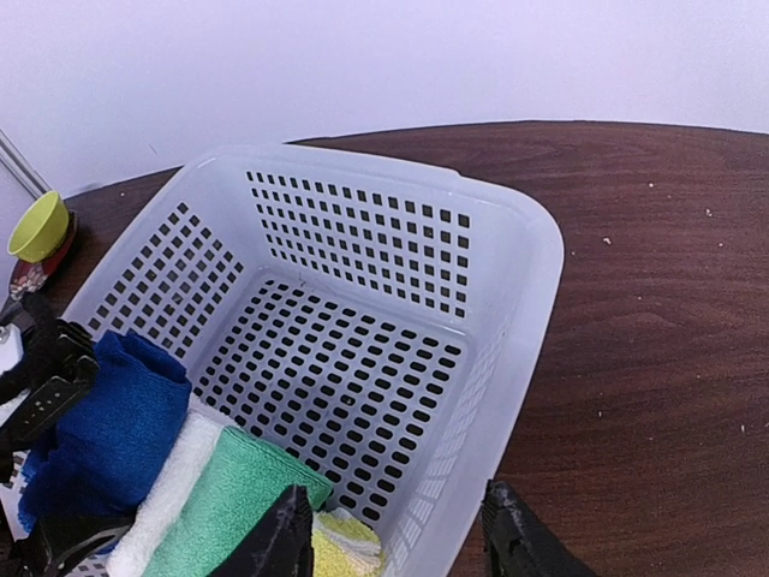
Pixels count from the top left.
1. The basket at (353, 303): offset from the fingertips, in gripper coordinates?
2.9 centimeters left, 4.2 centimeters down, 20.2 centimeters forward
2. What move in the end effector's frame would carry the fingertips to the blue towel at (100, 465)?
15.6 centimeters left, 6.6 centimeters down, 4.9 centimeters forward
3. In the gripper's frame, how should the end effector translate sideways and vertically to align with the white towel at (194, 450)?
11.2 centimeters left, 7.6 centimeters down
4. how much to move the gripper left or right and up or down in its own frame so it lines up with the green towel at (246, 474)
7.7 centimeters left, 7.8 centimeters down
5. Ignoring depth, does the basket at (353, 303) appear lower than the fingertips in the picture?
no
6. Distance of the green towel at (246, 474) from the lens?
about 18.8 centimeters
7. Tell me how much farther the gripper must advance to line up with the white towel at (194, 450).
about 8.1 centimeters
